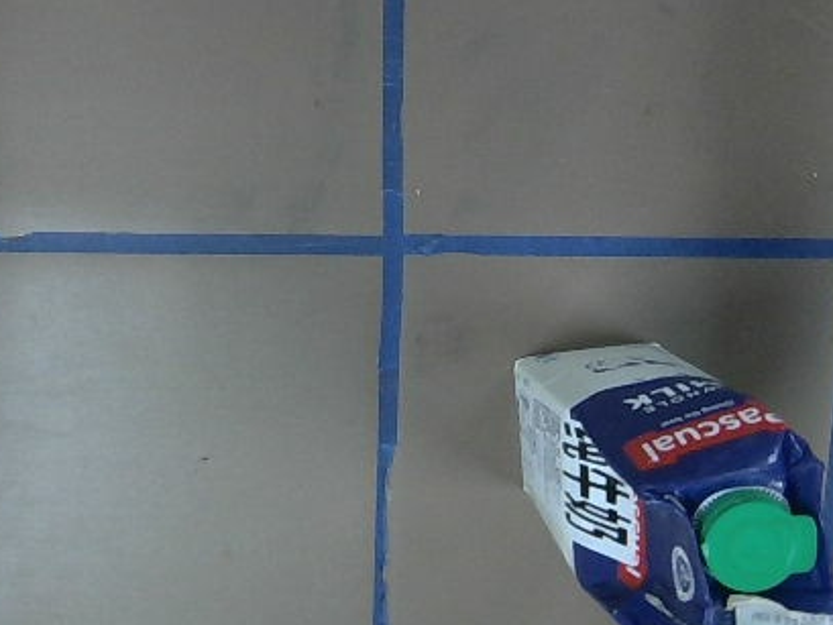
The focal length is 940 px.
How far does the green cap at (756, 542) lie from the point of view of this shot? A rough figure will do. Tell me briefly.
The green cap at (756, 542) sits 30 centimeters from the camera.
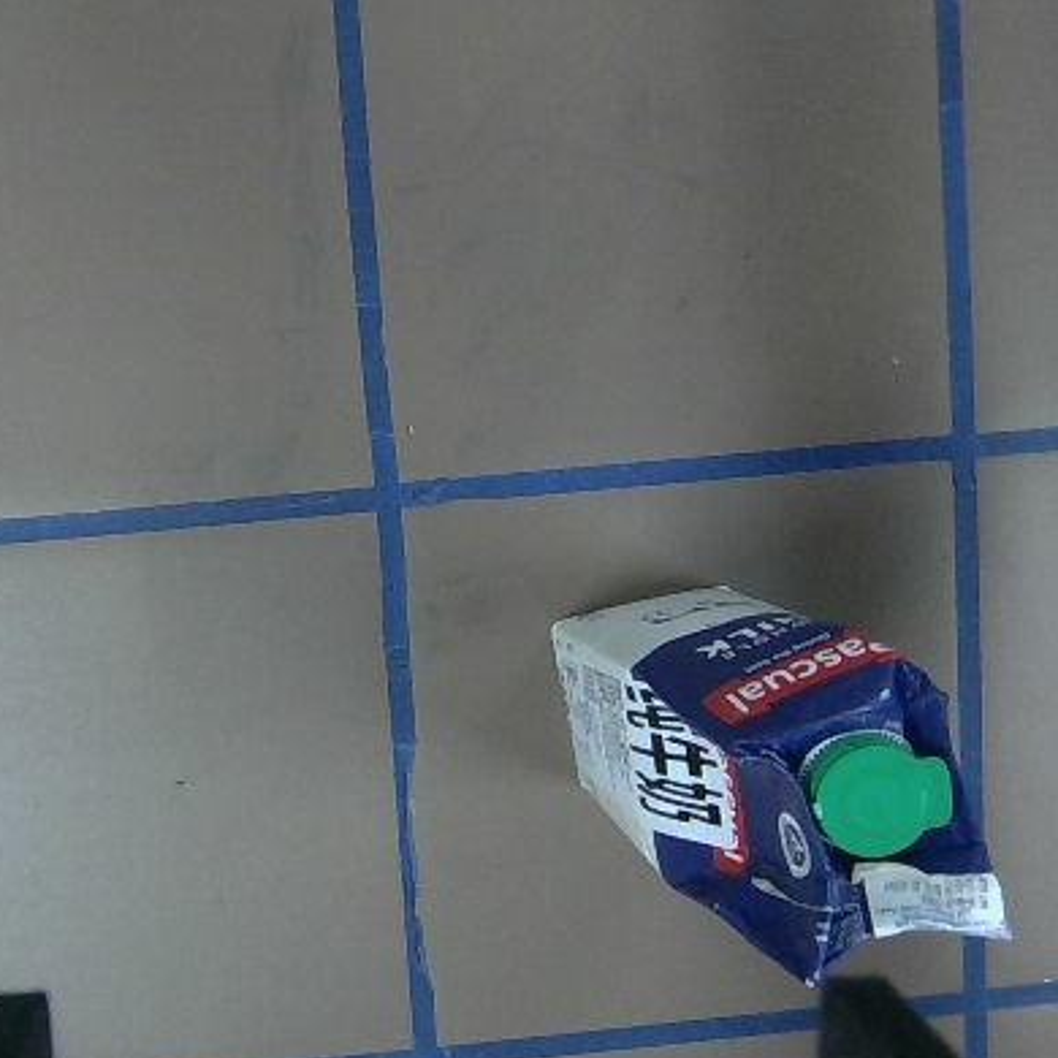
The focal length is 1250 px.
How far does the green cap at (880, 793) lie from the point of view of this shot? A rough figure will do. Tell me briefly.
The green cap at (880, 793) sits 33 centimeters from the camera.
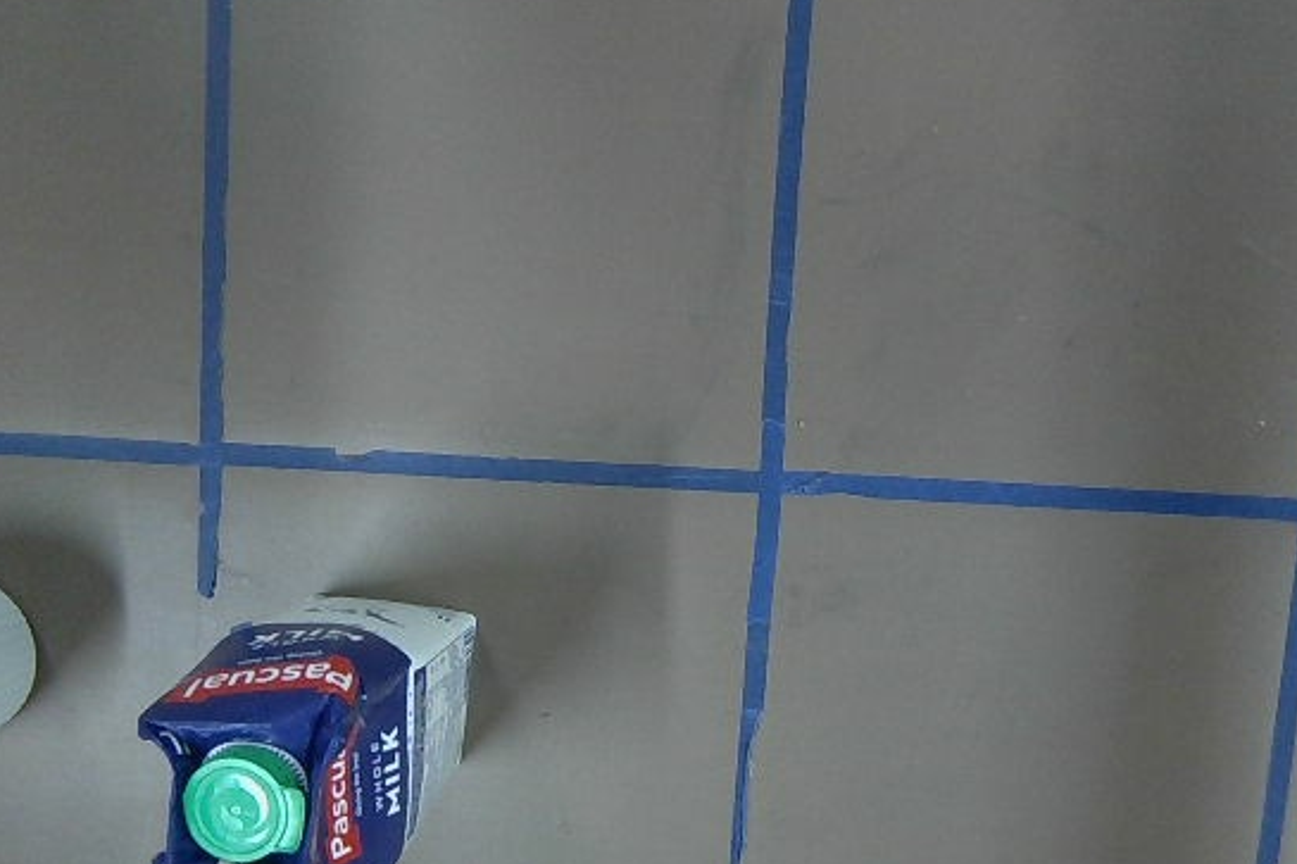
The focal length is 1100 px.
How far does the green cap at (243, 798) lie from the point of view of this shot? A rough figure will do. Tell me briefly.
The green cap at (243, 798) sits 30 centimeters from the camera.
